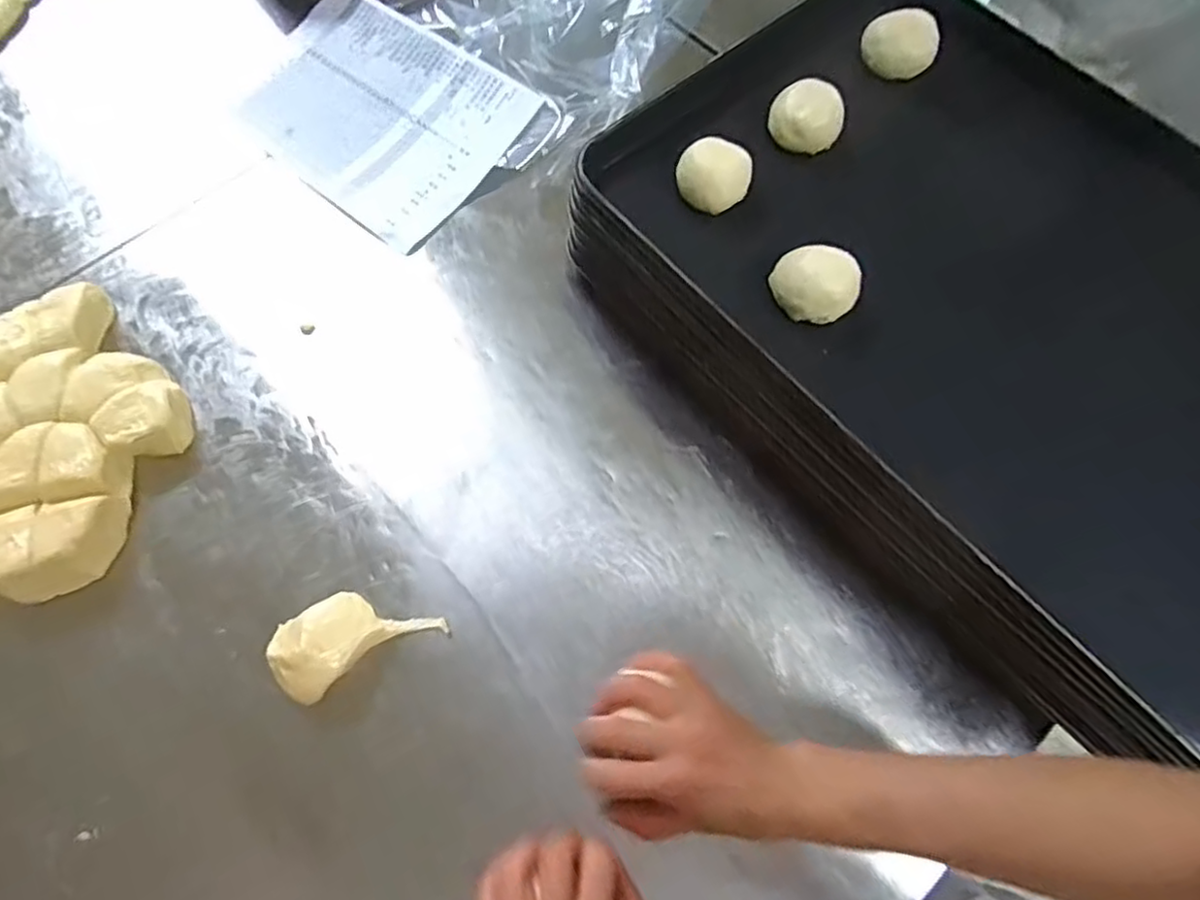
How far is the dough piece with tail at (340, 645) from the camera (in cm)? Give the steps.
Endpoints: (289, 697), (441, 617)
Real span: about 12.3 cm
Span in pixels = sqrt((441 - 289)^2 + (697 - 617)^2) = 172 px
Focal length: about 670 px
Distance = focal length * real span / span in pixels = 670 * 12.3 / 172 = 47.9 cm
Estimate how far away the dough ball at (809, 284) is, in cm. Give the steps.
Endpoints: (767, 282), (862, 282)
Real span: about 7.0 cm
Span in pixels = 862 - 767 = 95 px
Distance = focal length * real span / span in pixels = 670 * 7.0 / 95 = 49.4 cm
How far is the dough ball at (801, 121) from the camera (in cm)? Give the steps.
Endpoints: (806, 77), (806, 155)
Real span: about 6.4 cm
Span in pixels = 155 - 77 = 78 px
Distance = focal length * real span / span in pixels = 670 * 6.4 / 78 = 55.0 cm
